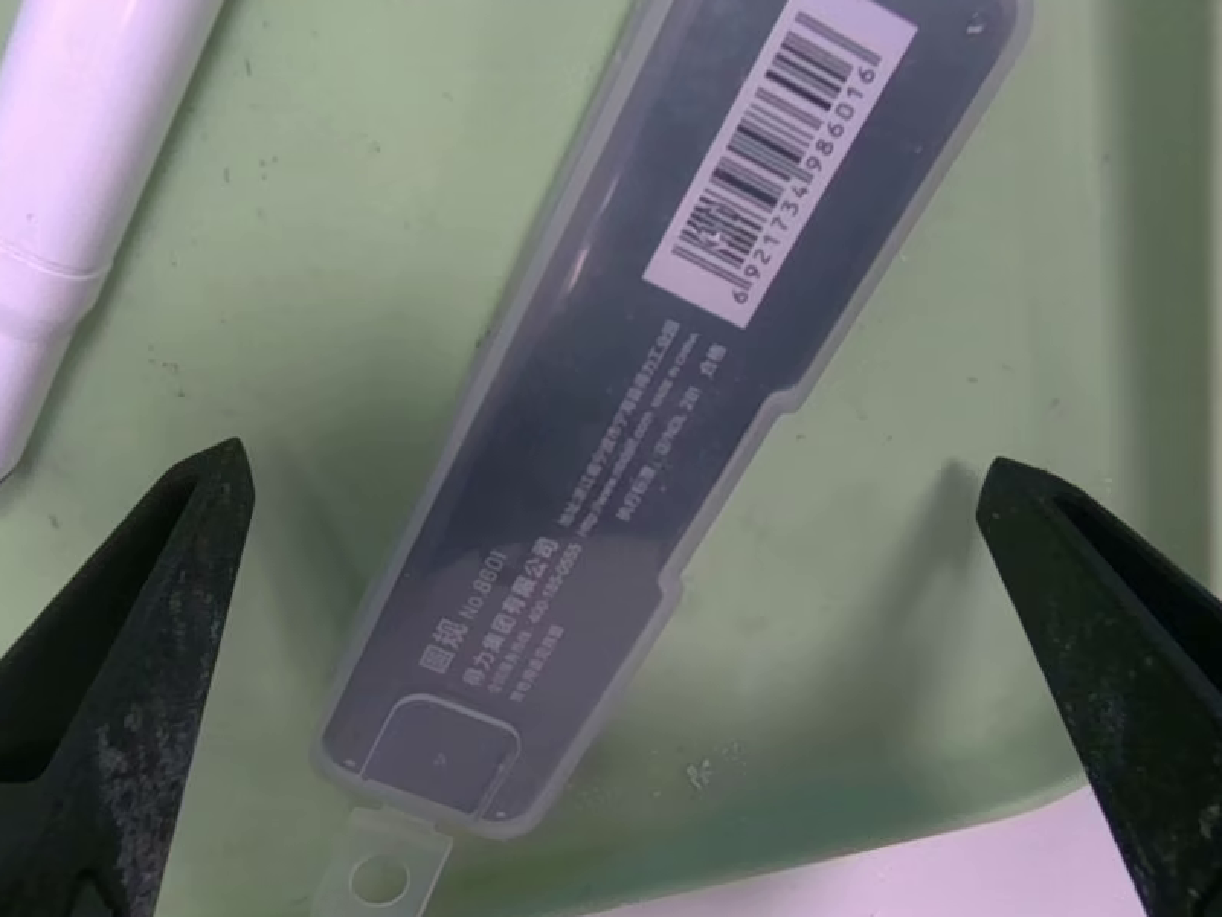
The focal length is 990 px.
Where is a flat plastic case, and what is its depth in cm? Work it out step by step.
Location: (589, 417)
Opposite edges: (489, 329), (738, 482)
Span in the image = sqrt((738 - 489)**2 + (482 - 329)**2) = 292 px
Actual span ~ 3.5 cm
Depth = focal length * actual span / span in the image = 990 * 3.5 / 292 = 11.9 cm
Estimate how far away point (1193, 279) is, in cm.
11.9
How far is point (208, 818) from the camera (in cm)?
16.3
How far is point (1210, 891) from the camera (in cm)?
8.0
